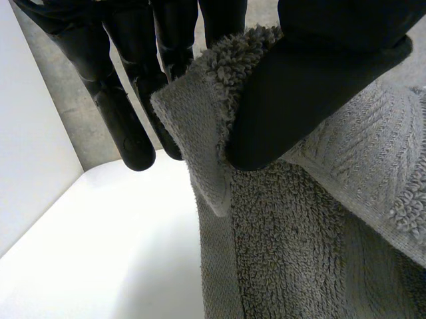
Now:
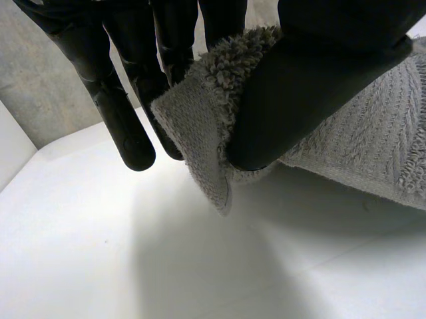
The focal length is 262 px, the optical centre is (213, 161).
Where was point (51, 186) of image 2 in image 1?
[94, 217]
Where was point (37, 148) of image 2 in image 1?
[84, 170]
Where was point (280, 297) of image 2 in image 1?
out of view
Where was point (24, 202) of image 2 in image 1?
[66, 229]
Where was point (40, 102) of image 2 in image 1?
[96, 127]
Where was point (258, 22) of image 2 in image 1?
hidden
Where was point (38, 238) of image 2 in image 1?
[78, 278]
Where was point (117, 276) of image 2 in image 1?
out of view
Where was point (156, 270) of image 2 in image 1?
out of view
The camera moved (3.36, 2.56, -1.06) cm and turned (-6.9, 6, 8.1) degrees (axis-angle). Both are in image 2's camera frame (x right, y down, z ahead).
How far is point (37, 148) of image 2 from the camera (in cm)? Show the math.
Same point in image 1: (84, 170)
Lens distortion: small
Without the rotation = (84, 170) rotated by (6.9, -6, -8.1) degrees = (49, 159)
Shift in x = 49 − 37 = 12 px
Pixels from centre = 49 − 213 = -164 px
Depth = (focal length × move right − pixels from centre × move ahead) ÷ shift = (262 × 3.36 − (-164) × (-1.06)) ÷ 12 = (880.32 − 173.84) ÷ 12 = 706.48 ÷ 12 = 58.9 cm
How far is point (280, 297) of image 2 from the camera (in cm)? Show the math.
Same point in image 1: out of view, so can't triangulate
Estimated depth ≈ 13.3 cm
